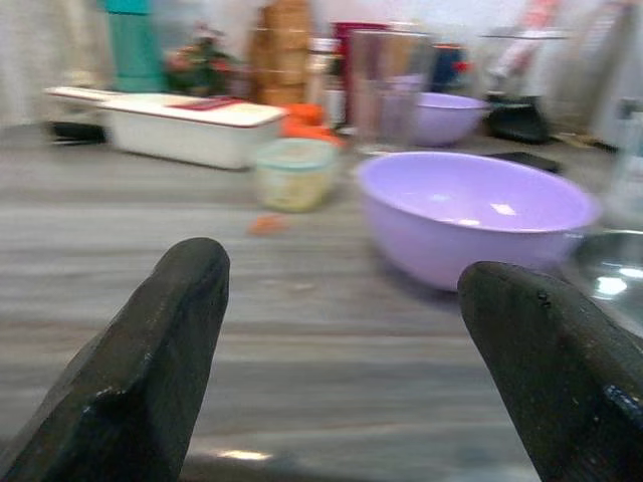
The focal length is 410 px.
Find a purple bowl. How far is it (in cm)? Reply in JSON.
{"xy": [445, 211], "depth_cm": 30.6}
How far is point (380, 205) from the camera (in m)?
0.238
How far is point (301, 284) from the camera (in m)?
0.257
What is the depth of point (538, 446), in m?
0.072
